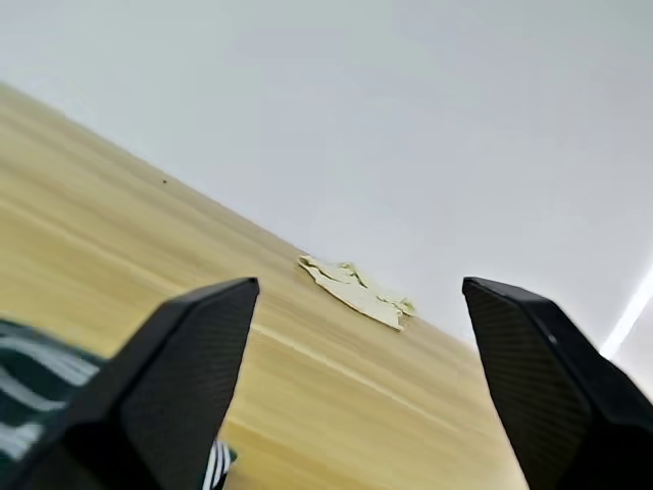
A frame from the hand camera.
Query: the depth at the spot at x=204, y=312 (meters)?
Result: 0.068 m
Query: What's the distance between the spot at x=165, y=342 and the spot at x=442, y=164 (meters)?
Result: 0.611 m
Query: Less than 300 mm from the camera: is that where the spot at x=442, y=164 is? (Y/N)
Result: N
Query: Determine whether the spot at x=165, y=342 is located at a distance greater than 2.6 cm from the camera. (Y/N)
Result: Y
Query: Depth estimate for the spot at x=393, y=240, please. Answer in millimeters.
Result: 619 mm
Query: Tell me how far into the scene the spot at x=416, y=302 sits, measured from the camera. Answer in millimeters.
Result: 655 mm
